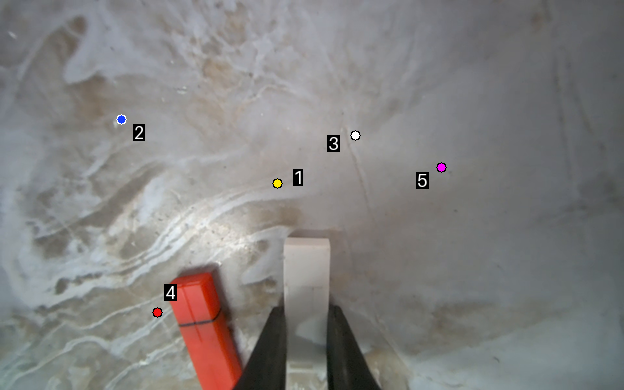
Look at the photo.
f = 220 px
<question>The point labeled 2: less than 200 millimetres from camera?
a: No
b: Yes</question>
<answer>b</answer>
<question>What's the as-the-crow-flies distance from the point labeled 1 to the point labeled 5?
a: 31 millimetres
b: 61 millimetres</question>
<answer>b</answer>
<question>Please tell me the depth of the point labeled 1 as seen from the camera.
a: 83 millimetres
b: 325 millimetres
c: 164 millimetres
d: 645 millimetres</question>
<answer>a</answer>
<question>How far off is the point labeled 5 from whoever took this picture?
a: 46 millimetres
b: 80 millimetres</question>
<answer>b</answer>
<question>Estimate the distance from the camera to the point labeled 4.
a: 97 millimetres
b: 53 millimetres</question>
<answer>a</answer>
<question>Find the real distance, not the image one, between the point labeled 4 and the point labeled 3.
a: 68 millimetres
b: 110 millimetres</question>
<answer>b</answer>
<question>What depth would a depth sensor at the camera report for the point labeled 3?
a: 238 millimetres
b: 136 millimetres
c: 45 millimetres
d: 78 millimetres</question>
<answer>d</answer>
